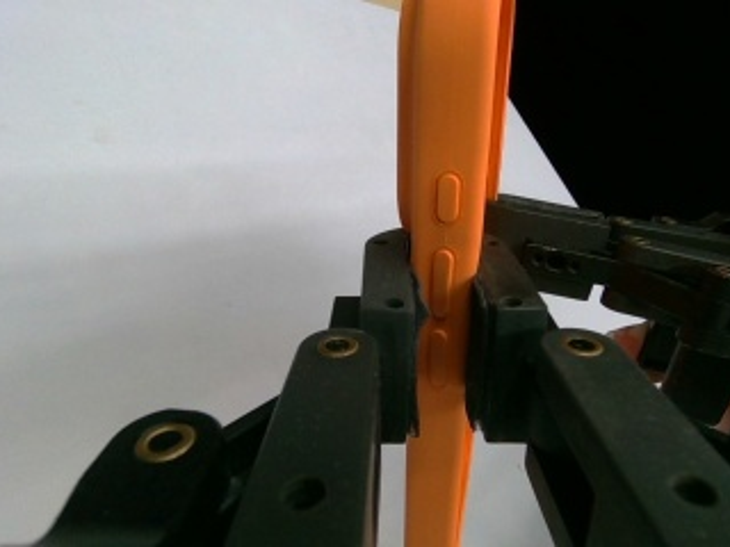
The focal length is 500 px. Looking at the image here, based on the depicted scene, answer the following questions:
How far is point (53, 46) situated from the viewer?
0.795 ft

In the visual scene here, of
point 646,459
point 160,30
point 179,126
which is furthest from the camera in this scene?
point 160,30

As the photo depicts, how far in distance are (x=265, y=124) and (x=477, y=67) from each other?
0.237 metres

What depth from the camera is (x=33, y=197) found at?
0.204 m

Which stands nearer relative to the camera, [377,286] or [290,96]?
[377,286]

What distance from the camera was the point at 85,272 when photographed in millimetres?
201

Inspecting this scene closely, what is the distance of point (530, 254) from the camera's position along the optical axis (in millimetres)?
137

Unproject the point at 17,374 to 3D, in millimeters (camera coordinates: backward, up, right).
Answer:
(-173, -34, -116)

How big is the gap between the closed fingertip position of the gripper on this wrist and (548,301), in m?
0.292

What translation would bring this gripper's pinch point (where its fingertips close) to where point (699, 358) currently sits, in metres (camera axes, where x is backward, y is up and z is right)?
(-0.013, -0.016, 0.072)

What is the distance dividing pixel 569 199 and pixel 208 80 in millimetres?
358

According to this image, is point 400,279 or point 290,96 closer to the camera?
point 400,279

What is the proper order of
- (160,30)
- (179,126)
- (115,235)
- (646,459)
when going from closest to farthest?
1. (646,459)
2. (115,235)
3. (179,126)
4. (160,30)

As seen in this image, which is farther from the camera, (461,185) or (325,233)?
(325,233)

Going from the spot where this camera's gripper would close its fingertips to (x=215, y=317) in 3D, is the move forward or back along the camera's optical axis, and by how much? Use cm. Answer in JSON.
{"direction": "forward", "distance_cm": 11.0}

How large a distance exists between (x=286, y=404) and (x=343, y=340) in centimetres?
1.7

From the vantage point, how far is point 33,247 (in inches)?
7.69

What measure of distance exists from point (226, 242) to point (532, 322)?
0.624 ft

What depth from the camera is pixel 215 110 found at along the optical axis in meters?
0.279

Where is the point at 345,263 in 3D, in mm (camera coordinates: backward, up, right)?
(-280, 6, -10)

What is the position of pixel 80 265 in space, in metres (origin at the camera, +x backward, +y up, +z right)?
(-0.202, 0.003, -0.111)

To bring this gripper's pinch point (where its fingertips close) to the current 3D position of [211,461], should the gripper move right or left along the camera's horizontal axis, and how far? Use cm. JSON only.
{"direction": "left", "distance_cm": 3.6}

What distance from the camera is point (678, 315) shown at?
0.378ft

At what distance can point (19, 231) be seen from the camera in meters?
0.195

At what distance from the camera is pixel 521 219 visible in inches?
5.38

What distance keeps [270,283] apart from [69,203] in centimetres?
8.9

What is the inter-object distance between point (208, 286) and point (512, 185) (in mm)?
296
